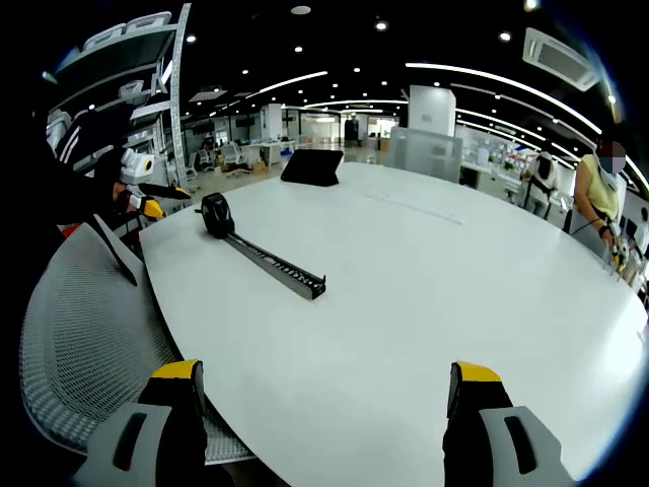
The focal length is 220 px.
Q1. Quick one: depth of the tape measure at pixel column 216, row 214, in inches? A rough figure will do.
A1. Estimated at 15 in.

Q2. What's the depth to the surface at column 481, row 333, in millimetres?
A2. 206 mm.

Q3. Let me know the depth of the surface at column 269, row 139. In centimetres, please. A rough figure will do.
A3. The surface at column 269, row 139 sits about 482 cm away.

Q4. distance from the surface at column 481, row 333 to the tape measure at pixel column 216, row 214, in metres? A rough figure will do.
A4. approx 0.49 m

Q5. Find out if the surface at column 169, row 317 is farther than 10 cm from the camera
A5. Yes.

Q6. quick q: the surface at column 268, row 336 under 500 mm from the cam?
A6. Yes.

